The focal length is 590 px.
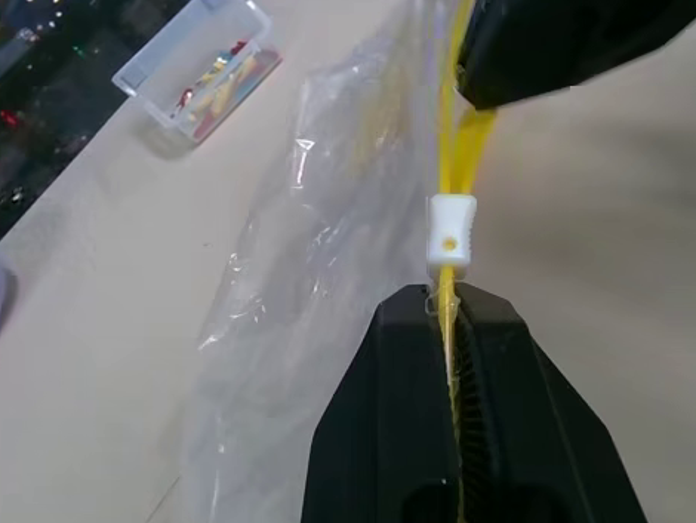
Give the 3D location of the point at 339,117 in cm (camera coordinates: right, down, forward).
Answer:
(-0.4, -7.0, 29.0)

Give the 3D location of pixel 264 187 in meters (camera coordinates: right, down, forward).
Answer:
(-0.041, -0.037, 0.295)

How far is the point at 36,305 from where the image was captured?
376 millimetres

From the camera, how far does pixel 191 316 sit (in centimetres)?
26.1

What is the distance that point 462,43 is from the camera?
9.1 centimetres

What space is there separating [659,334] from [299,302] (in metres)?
0.125

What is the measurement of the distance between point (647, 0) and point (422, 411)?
5.8 cm

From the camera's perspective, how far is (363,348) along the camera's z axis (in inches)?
3.11

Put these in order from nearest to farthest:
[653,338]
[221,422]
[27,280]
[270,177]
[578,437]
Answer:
[578,437]
[653,338]
[221,422]
[270,177]
[27,280]

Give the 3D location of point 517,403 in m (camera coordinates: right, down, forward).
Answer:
(0.019, 0.016, 0.065)

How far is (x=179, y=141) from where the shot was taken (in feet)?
1.359

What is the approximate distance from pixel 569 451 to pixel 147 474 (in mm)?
190

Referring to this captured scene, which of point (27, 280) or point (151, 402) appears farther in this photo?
point (27, 280)

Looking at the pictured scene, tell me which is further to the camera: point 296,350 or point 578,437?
point 296,350

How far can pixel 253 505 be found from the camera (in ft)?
0.598

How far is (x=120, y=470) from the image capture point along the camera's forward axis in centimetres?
22.6

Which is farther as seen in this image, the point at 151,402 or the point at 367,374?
the point at 151,402

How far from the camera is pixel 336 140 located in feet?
0.914

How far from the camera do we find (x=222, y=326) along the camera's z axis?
24.2 centimetres

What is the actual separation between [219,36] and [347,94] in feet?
0.680

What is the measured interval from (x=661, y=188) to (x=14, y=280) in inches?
16.47

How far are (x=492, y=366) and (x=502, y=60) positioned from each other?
4.6 cm

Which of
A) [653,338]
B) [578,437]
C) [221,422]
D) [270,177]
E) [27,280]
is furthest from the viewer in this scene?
[27,280]
